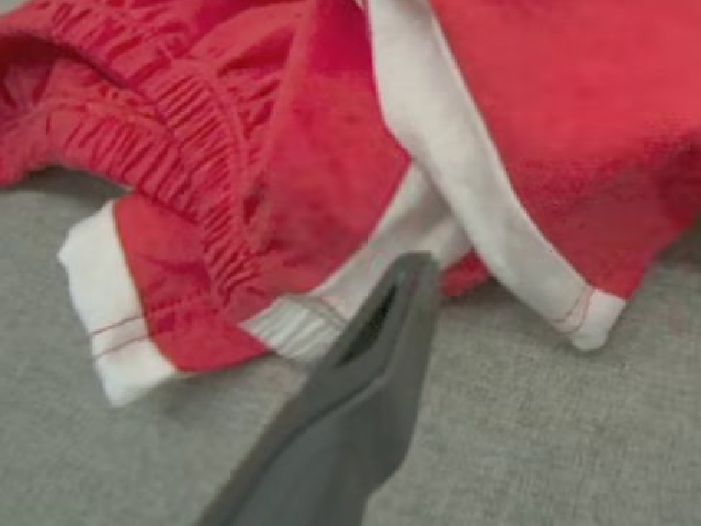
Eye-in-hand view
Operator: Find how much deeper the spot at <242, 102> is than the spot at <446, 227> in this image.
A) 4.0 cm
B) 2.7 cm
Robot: B) 2.7 cm
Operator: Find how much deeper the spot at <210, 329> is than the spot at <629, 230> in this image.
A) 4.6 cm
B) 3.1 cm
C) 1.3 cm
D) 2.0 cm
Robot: A) 4.6 cm
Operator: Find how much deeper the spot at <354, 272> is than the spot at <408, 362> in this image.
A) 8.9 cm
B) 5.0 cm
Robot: B) 5.0 cm
